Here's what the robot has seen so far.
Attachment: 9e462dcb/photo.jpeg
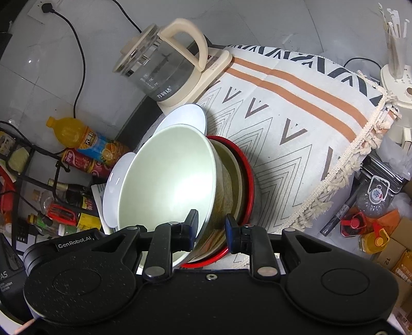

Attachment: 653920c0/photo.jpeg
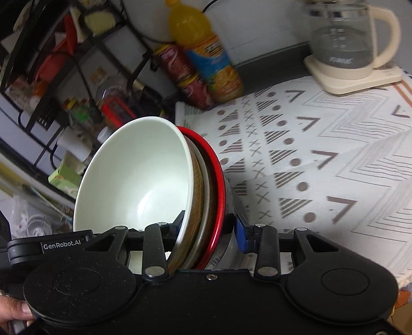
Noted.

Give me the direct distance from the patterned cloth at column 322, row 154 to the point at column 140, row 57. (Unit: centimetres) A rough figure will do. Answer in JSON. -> {"result_cm": 44}
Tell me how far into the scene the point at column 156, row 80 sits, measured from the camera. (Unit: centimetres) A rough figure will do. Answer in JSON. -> {"result_cm": 43}
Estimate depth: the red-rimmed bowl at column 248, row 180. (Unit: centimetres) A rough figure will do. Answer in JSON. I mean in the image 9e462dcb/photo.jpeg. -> {"result_cm": 17}
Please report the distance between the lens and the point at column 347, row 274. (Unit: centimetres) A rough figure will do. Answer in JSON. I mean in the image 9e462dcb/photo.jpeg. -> {"result_cm": 5}
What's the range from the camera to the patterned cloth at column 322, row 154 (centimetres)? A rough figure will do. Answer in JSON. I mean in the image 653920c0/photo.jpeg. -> {"result_cm": 26}
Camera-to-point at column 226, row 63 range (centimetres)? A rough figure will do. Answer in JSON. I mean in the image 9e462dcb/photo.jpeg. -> {"result_cm": 39}
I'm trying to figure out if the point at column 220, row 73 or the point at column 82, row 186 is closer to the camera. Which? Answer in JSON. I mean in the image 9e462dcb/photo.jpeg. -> {"result": "point at column 220, row 73"}
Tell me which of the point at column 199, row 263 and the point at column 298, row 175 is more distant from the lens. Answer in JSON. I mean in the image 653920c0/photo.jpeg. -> {"result": "point at column 298, row 175"}
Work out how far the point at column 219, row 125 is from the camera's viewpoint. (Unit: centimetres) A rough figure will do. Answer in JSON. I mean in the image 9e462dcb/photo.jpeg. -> {"result_cm": 35}
